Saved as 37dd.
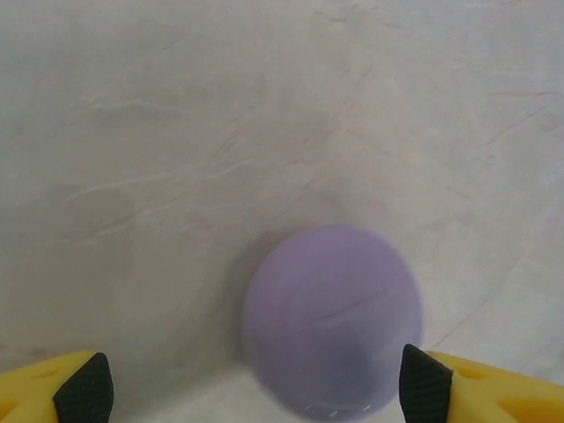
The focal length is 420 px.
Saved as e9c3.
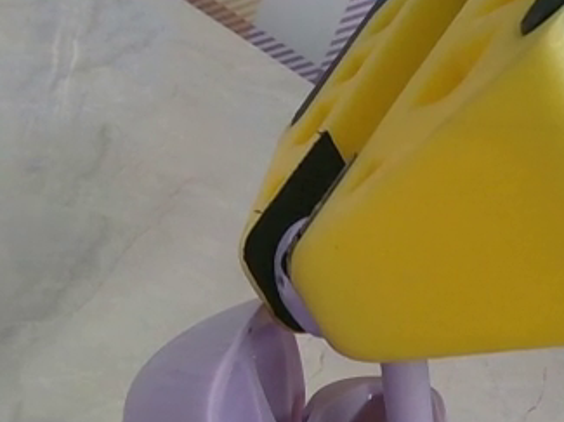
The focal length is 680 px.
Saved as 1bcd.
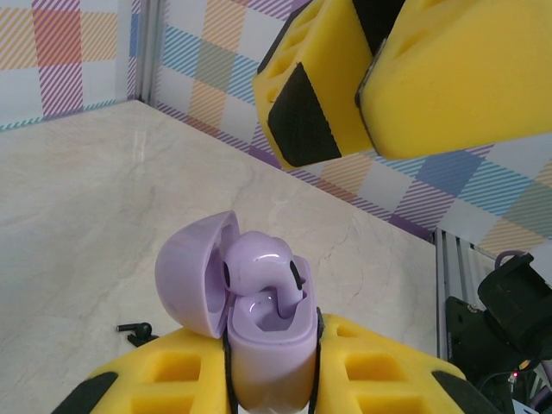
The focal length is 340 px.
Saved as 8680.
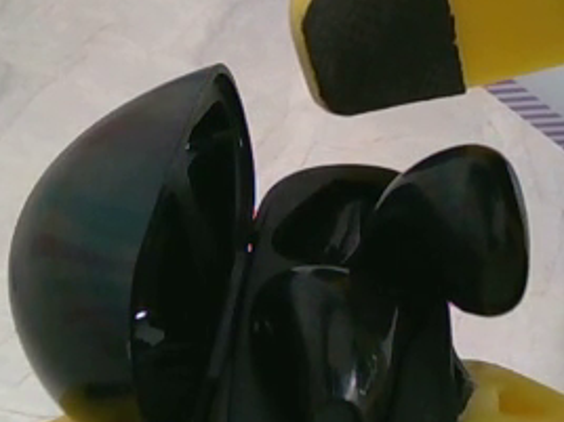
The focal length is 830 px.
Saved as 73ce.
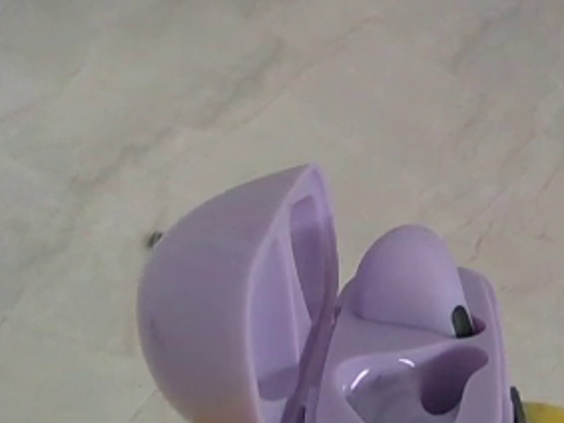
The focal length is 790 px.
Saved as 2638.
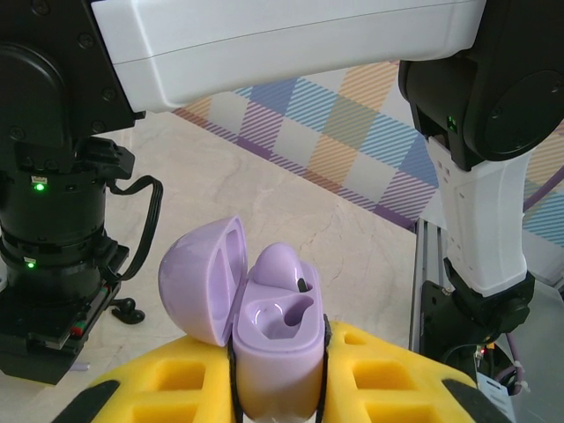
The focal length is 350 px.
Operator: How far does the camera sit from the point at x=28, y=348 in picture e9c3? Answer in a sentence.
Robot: The camera sees the point at x=28, y=348 in picture e9c3 at a depth of 32.5 cm.
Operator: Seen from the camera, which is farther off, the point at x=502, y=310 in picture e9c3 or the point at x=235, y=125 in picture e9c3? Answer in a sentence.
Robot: Measured from the camera, the farther of the point at x=502, y=310 in picture e9c3 and the point at x=235, y=125 in picture e9c3 is the point at x=235, y=125 in picture e9c3.
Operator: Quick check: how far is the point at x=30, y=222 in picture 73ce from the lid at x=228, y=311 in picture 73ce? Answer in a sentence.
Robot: The segment joining the point at x=30, y=222 in picture 73ce and the lid at x=228, y=311 in picture 73ce has a length of 24.1 cm.
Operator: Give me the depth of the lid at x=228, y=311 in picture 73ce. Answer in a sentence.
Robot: The lid at x=228, y=311 in picture 73ce sits 6.9 cm from the camera.
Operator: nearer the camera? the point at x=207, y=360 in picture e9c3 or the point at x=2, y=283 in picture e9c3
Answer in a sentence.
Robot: The nearer to the camera, of the point at x=207, y=360 in picture e9c3 and the point at x=2, y=283 in picture e9c3, is the point at x=207, y=360 in picture e9c3.
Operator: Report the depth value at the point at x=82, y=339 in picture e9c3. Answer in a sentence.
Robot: The range from the camera to the point at x=82, y=339 in picture e9c3 is 33.9 cm.
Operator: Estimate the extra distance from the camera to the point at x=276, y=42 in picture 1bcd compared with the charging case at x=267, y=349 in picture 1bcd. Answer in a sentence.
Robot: With the charging case at x=267, y=349 in picture 1bcd set to zero depth, the point at x=276, y=42 in picture 1bcd sits at 5.0 cm.
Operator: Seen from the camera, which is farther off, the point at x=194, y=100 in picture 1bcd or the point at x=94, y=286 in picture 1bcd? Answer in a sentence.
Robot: Checking the point at x=194, y=100 in picture 1bcd against the point at x=94, y=286 in picture 1bcd, the farther from the camera turns out to be the point at x=194, y=100 in picture 1bcd.
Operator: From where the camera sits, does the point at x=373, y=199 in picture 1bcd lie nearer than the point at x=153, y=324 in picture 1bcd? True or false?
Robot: false
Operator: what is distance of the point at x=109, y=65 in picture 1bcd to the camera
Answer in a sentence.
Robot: The depth of the point at x=109, y=65 in picture 1bcd is 70.6 cm.
